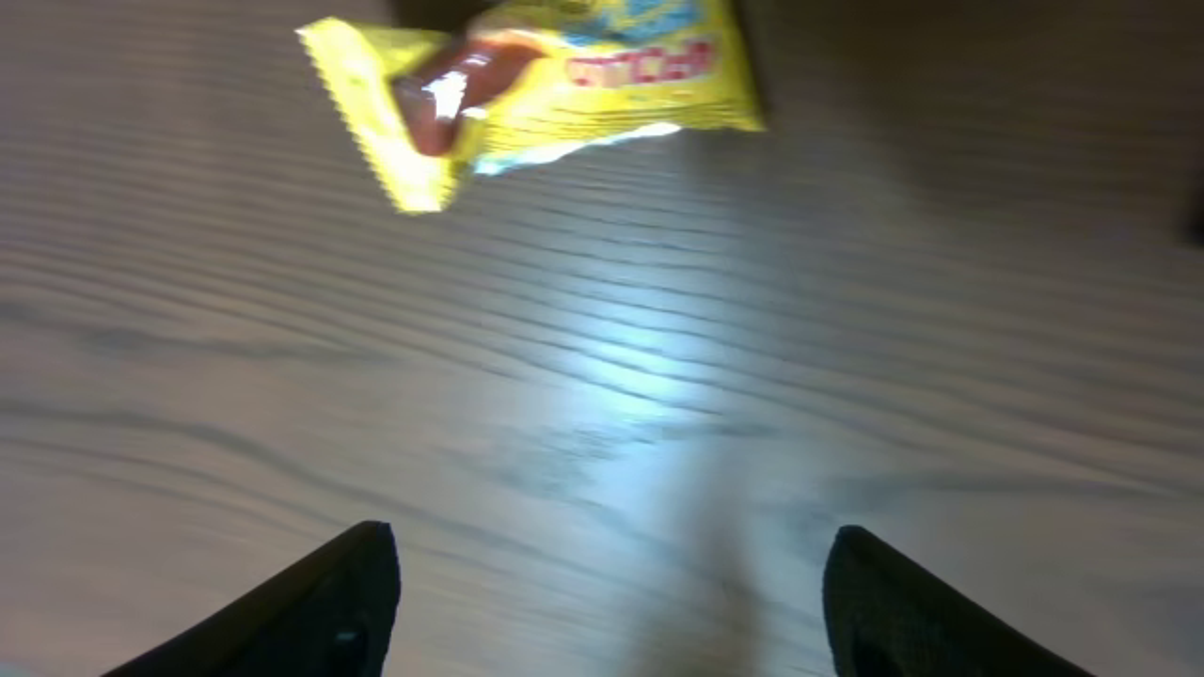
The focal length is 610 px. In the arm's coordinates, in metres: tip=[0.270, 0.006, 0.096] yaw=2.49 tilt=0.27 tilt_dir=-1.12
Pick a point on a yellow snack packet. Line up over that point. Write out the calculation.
Yellow snack packet: pixel (567, 76)
Going straight down, the gripper lands at: (685, 339)
Gap right in the image ≈ -0.028 m
Gap up in the image ≈ 0.075 m
Image right, in the arm's axes = (cos(yaw), sin(yaw)) = (cos(2.49), sin(2.49)) = (-0.795, 0.606)
Image up, in the arm's axes = (-sin(yaw), cos(yaw)) = (-0.606, -0.795)
Move = gap right × image right + gap up × image up = -0.028 × (-0.795, 0.606) + 0.075 × (-0.606, -0.795) = (-0.023, -0.077) m
Goal = tip + move = (0.270, 0.006) + (-0.023, -0.077) = (0.247, -0.071) m
Distance to move = √((-0.023)² + (-0.077)²) = 0.080 m
Lined up before moving (within 0.02 m)? 0.080 ≥ 0.02, so no
